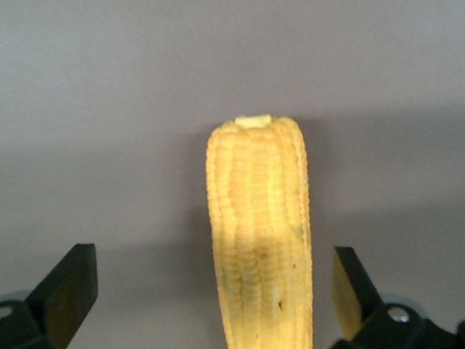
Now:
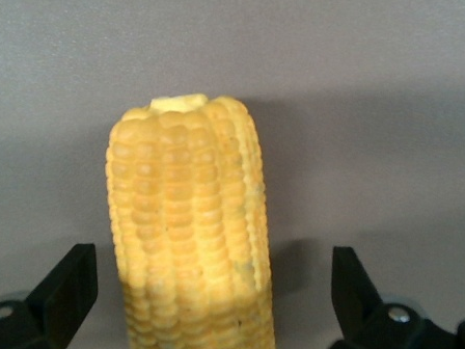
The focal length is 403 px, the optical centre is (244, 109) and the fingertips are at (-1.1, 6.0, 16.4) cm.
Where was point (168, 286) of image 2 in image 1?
[251, 239]
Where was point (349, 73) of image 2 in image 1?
[365, 100]
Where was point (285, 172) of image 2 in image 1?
[319, 169]
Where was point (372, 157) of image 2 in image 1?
[380, 159]
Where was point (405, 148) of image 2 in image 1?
[404, 153]
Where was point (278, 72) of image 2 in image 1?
[316, 98]
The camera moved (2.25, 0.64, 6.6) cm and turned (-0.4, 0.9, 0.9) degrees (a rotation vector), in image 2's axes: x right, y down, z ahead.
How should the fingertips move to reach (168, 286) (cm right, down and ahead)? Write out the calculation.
Match in image 1: (251, 239)
Lens distortion: small
With the camera's turn undone = (251, 239) rotated by (0.4, -0.9, -0.9) degrees = (247, 236)
Shift in x = 247 − 168 = 79 px
Pixels from centre = 247 − 244 = 3 px
Depth = (focal length × move right − pixels from centre × move ahead) / shift = (403 × 2.25 − 3 × 6.6) / 79 = (906.75 − 19.8) / 79 = 886.95 / 79 = 11.2 cm
Right of the camera = (x − centre x) × depth / focal length = (168 − 244) × 11.2 / 403 = -2.1 cm
Down from the camera = (y − centre y) × depth / focal length = (286 − 109) × 11.2 / 403 = 4.9 cm
Offset = (right, down, depth) − fingertips = (-2.1, 4.9, 11.2) − (-1.1, 6.0, 16.4) = (-1.0, -1.1, -5.2) cm
Between the fingers? no
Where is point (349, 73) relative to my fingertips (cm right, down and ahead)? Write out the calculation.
Match in image 1: (365, 100)
Lens distortion: small
With the camera's turn undone = (365, 100) rotated by (0.4, -0.9, -0.9) degrees = (358, 95)
Shift in y = 95 − 73 = 22 px
Pixels from centre = 95 − 109 = -14 px
Depth = (focal length × move down − pixels from centre × move ahead) / shift = (403 × 0.64 − (-14) × 6.6) / 22 = (257.92 − (-92.4)) / 22 = 350.32 / 22 = 15.9 cm
Right of the camera = (x − centre x) × depth / focal length = (349 − 244) × 15.9 / 403 = 4.1 cm
Down from the camera = (y − centre y) × depth / focal length = (73 − 109) × 15.9 / 403 = -1.4 cm
Offset = (right, down, depth) − fingertips = (4.1, -1.4, 15.9) − (-1.1, 6.0, 16.4) = (5.2, -7.4, -0.5) cm
Between the fingers? no
